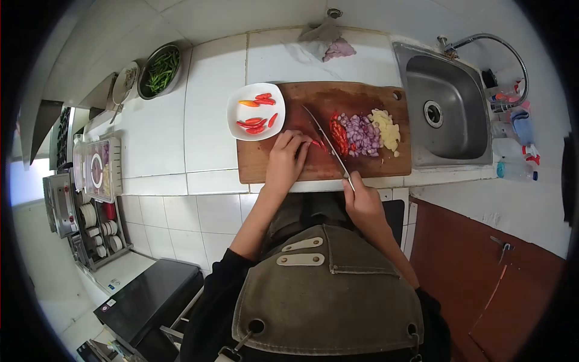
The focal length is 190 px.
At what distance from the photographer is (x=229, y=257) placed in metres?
0.364

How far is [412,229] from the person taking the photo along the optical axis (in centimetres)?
134.0

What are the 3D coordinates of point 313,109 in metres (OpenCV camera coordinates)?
(0.043, -0.153, 0.382)

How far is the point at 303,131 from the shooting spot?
1.278 feet

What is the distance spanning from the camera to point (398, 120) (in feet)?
1.236

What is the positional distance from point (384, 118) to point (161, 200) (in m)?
1.741

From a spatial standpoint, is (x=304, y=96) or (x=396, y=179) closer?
(x=304, y=96)

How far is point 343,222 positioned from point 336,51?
421mm

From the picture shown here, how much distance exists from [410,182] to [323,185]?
24.1cm

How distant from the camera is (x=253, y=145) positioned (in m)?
0.397

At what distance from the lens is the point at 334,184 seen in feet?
1.522

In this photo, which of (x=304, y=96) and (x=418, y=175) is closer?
(x=304, y=96)

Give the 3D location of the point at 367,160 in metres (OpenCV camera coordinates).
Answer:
(0.167, -0.043, 0.395)

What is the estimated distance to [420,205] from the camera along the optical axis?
1.247 m

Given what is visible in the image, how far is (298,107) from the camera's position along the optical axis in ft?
1.254

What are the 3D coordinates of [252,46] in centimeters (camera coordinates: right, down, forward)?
(-11.1, -36.0, 39.5)

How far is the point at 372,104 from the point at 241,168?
1.100 feet

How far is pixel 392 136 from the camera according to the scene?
14.54 inches

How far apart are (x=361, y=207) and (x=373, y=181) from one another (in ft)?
0.432

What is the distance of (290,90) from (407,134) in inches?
11.84
